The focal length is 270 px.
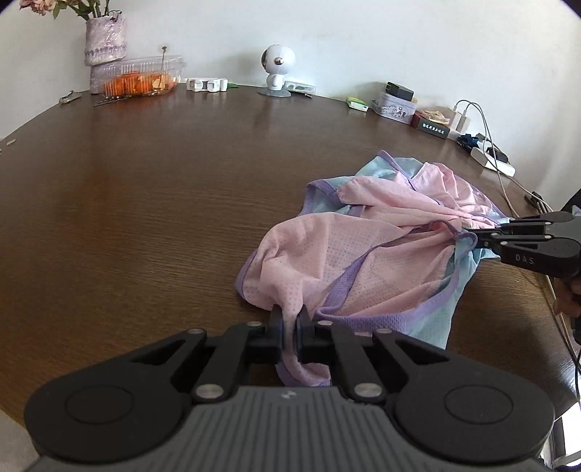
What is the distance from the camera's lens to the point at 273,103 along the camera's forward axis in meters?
0.528

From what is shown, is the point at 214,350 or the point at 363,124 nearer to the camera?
the point at 214,350

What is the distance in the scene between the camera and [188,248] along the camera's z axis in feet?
0.662

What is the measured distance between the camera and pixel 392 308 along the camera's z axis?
172 mm

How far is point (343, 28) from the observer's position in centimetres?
52.3

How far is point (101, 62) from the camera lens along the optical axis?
1.504 ft

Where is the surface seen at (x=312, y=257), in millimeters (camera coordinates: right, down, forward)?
(15, 7, 181)

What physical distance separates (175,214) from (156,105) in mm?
382

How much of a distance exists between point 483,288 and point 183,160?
362 millimetres

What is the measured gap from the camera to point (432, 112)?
0.621 metres

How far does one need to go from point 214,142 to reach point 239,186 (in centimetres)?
11.8

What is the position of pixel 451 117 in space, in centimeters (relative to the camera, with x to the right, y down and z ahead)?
(46.1, -37.0, 61.9)

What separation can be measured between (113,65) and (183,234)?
60.8 centimetres

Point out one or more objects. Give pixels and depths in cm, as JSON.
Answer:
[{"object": "dark wooden table", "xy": [145, 218], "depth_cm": 21.8}]

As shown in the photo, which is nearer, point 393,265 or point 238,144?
point 393,265

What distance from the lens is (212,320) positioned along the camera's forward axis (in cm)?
16.3

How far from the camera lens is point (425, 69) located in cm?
57.4

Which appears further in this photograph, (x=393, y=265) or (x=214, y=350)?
(x=393, y=265)
